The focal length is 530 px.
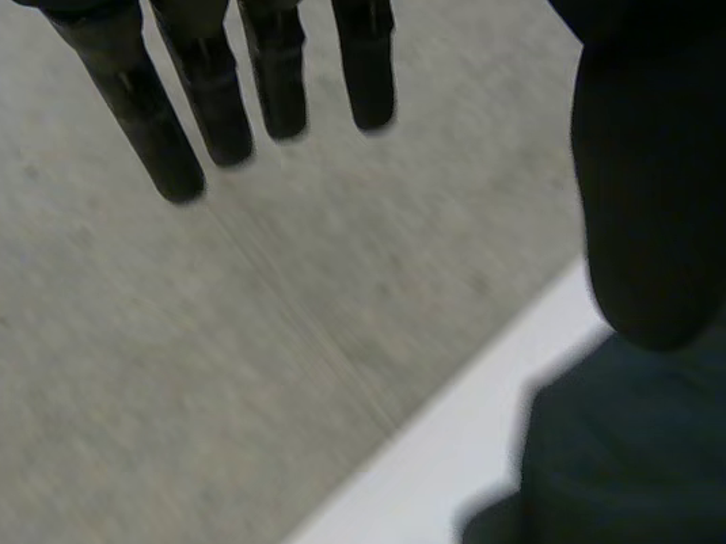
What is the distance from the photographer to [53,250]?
1.838ft

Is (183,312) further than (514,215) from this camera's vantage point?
No

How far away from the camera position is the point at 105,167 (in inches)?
23.04

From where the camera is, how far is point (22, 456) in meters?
0.530

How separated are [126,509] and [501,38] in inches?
30.27

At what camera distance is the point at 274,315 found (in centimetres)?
62.4

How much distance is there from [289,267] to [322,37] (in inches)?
11.84

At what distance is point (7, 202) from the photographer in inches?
21.75

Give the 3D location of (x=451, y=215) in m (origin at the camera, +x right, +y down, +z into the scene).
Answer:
(0.117, -0.076, 0.711)

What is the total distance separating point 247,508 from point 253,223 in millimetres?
324

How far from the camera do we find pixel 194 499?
0.574 metres

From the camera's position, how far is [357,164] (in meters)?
0.677

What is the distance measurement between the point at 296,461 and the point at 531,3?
72.6 centimetres

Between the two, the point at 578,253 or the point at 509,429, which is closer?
the point at 509,429

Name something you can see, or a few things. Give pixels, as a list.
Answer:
- garment (666,495)

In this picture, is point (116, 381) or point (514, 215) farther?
point (514, 215)

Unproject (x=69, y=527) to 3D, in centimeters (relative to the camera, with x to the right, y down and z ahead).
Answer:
(-29.8, 25.9, 53.5)

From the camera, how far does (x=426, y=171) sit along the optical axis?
0.707 metres
